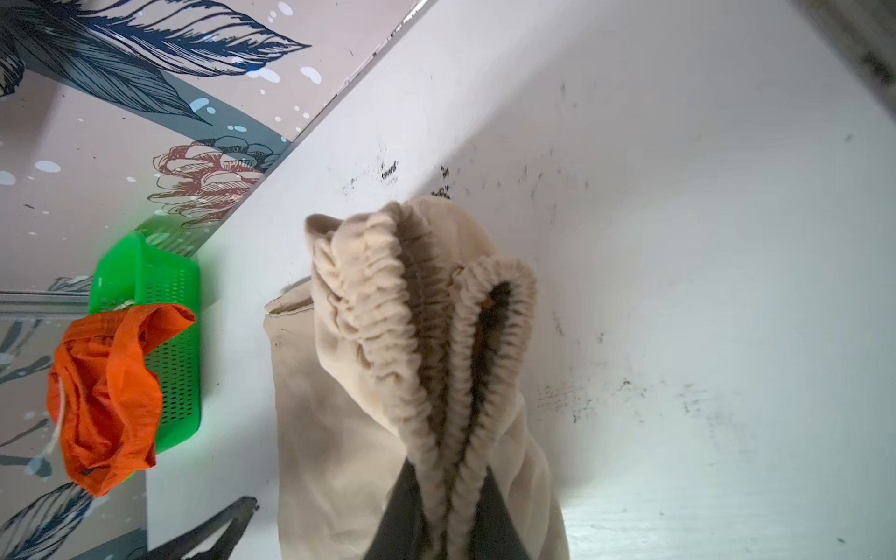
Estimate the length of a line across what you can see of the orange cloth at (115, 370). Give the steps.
Physical span ≈ 28.9 cm
Edge pixels: (83, 487), (133, 306)
Span in pixels = √((133 - 83)² + (487 - 306)²) = 188 px
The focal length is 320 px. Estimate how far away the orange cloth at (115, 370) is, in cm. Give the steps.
Distance from the camera = focal length · physical span / span in pixels = 320 · 28.9 / 188 = 49.2 cm
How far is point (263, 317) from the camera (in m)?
0.482
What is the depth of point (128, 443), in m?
0.435
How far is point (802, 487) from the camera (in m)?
0.184
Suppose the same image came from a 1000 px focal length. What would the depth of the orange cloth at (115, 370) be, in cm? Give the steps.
Distance from the camera = focal length · physical span / span in pixels = 1000 · 28.9 / 188 = 153.7 cm
